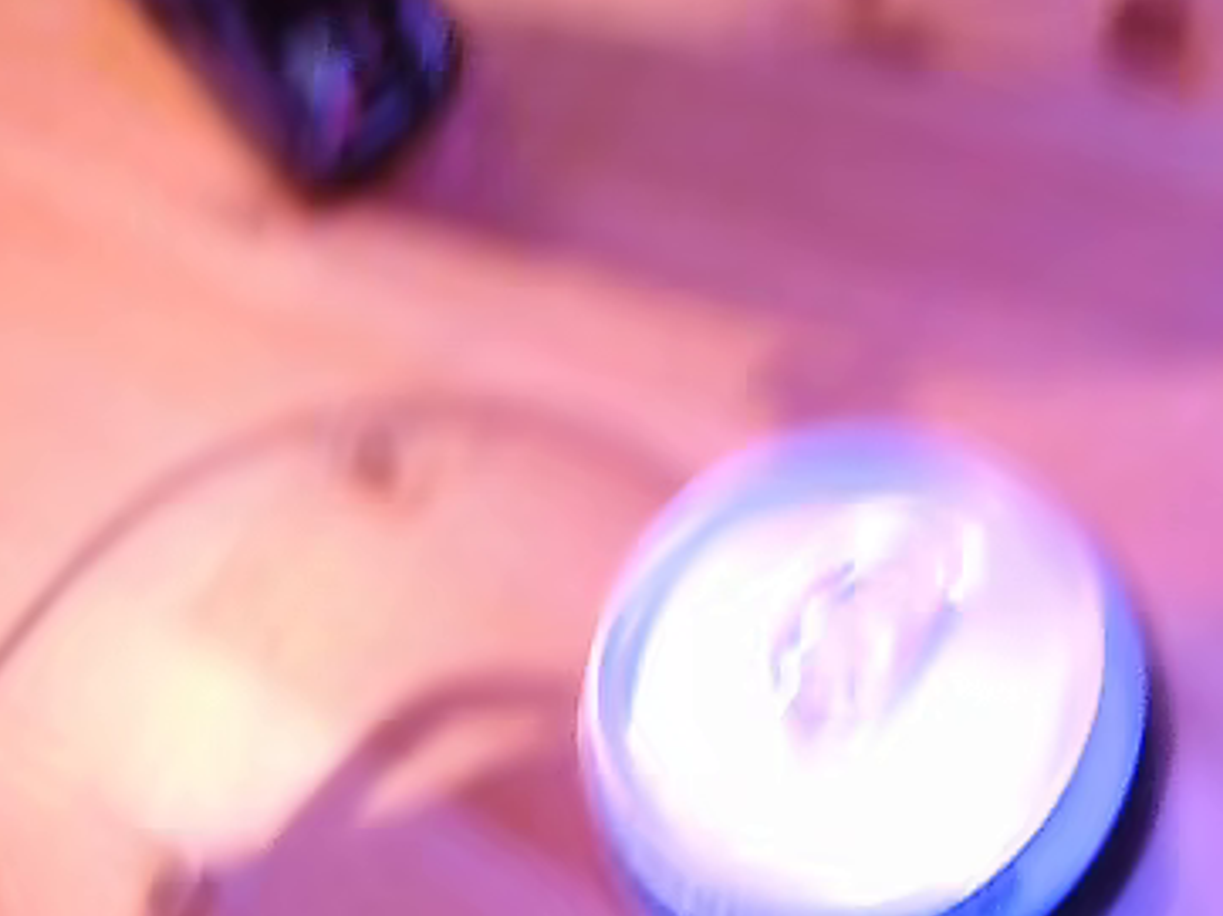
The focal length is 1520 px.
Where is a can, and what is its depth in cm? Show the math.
Position in the image: (863, 718)
Edge pixels: (632, 552), (1076, 884)
Apparent size = sqrt((1076 - 632)**2 + (884 - 552)**2) = 554 px
Actual size ~ 6.1 cm
Depth = focal length * actual size / apparent size = 1520 * 6.1 / 554 = 16.7 cm
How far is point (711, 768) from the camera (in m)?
0.158
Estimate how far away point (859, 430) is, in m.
0.305
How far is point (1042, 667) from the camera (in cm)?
14.8
